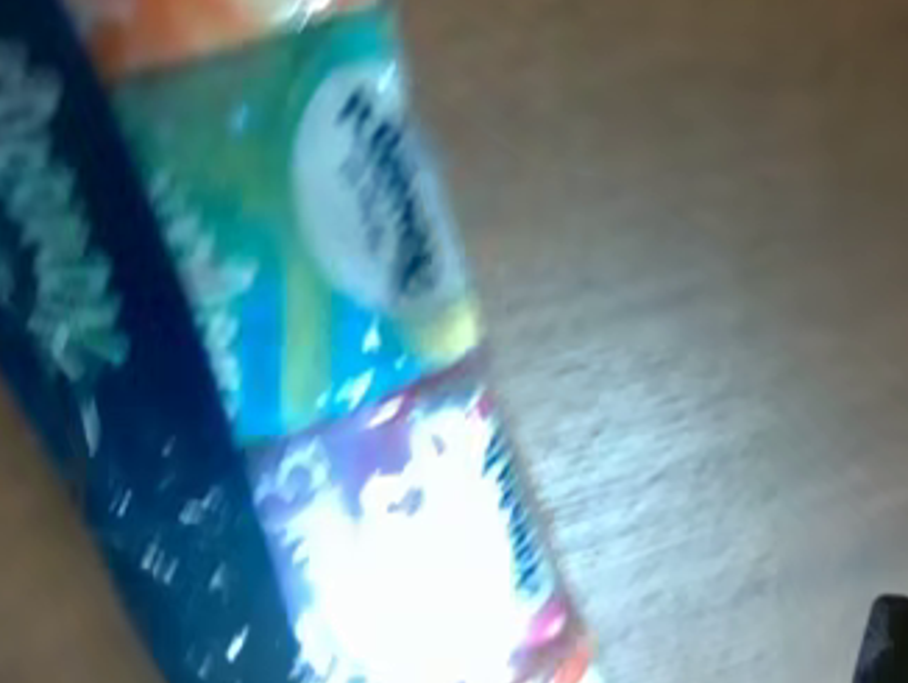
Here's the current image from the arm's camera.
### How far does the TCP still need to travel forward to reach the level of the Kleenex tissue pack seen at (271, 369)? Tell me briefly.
Still 38 mm.

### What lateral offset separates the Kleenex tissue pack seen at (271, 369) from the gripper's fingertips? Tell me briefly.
About 19 mm left.

